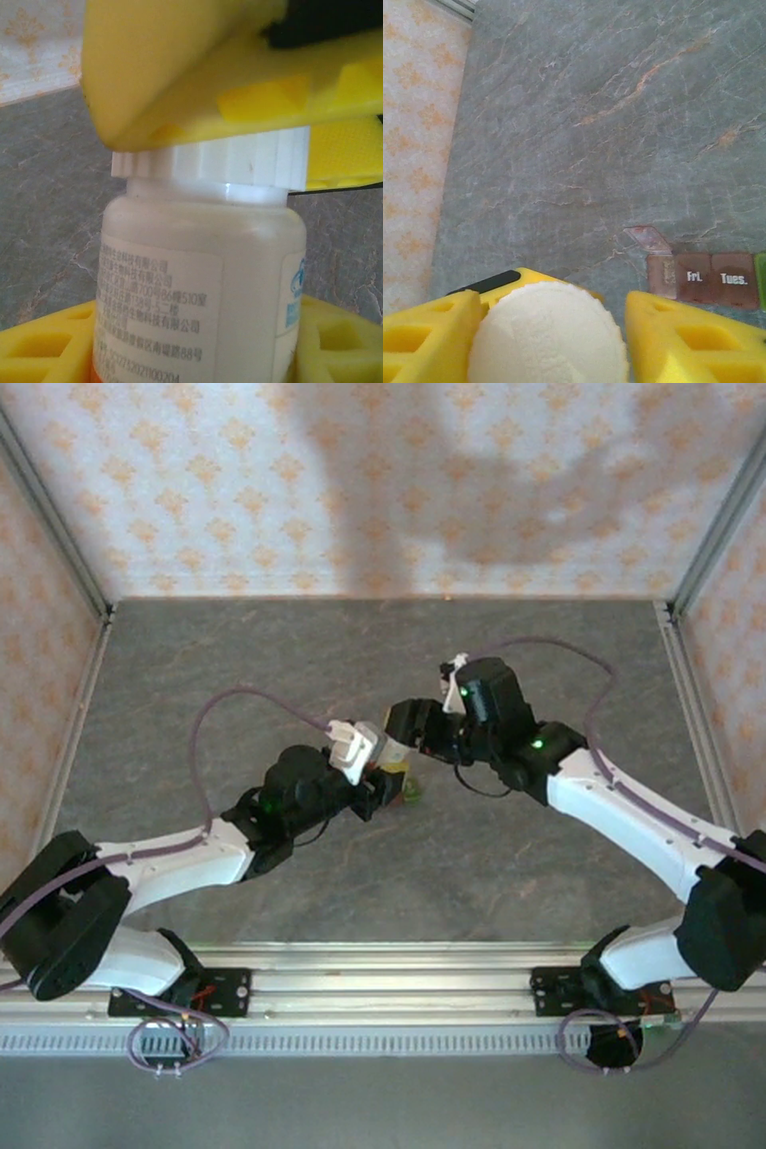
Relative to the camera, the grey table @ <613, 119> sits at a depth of thirty-six centimetres.
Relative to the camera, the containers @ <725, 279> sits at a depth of twenty-four centimetres.
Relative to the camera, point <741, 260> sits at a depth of twenty-three centimetres.
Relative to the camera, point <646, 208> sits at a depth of thirty-one centimetres.
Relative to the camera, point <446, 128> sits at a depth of sixty-nine centimetres.
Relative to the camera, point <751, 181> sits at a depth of twenty-six centimetres.
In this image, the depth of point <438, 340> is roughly six centimetres.
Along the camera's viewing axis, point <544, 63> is forty-six centimetres out.
